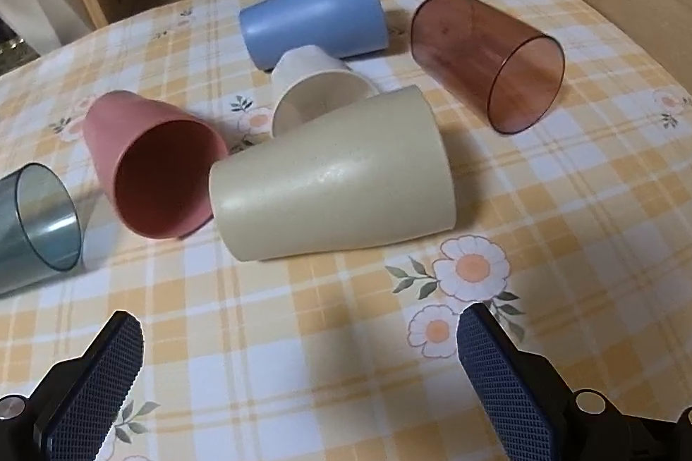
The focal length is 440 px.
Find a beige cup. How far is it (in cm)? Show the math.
Location: (364, 175)
Opposite edges: (213, 212), (445, 154)
Size in the image = sqrt((445 - 213)**2 + (212 - 154)**2) = 239 px
True size ~ 10.4 cm
Depth = focal length * true size / size in the image = 440 * 10.4 / 239 = 19.1 cm
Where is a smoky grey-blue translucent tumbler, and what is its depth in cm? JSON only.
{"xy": [15, 235], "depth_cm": 20.4}
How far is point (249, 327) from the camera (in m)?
0.21
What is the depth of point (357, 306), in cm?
20.4
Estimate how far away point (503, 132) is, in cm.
25.3
